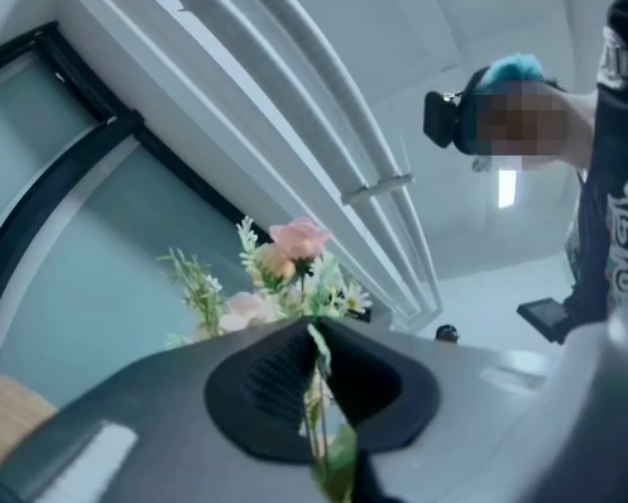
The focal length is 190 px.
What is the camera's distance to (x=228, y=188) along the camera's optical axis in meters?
0.953

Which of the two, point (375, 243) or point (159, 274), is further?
point (375, 243)

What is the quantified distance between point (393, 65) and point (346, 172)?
1478 millimetres

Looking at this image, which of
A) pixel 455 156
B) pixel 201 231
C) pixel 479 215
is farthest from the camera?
pixel 479 215

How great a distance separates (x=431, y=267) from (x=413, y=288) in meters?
0.528

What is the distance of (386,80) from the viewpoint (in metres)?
1.391

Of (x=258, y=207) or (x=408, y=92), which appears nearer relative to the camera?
(x=258, y=207)

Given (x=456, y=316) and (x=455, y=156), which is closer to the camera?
(x=455, y=156)

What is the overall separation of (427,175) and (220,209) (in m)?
2.320

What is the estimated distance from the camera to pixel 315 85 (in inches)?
49.54

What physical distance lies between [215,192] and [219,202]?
0.206 ft

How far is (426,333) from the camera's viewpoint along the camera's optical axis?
2.520 metres

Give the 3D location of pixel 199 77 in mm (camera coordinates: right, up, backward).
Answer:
(-558, 818, -608)

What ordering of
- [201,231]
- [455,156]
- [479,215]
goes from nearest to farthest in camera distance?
[201,231]
[455,156]
[479,215]

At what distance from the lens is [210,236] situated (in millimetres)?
995

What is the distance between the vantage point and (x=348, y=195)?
1086mm

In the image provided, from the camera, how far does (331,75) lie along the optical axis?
0.561m

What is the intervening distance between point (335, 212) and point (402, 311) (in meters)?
2.098

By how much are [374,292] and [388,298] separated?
439 millimetres

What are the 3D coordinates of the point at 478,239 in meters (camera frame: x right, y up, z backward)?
(2.646, 0.121, -2.549)

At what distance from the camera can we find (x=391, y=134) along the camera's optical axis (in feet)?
5.876

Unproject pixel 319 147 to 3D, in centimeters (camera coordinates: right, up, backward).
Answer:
(2.7, 51.5, -86.0)

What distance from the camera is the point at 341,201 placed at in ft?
3.670
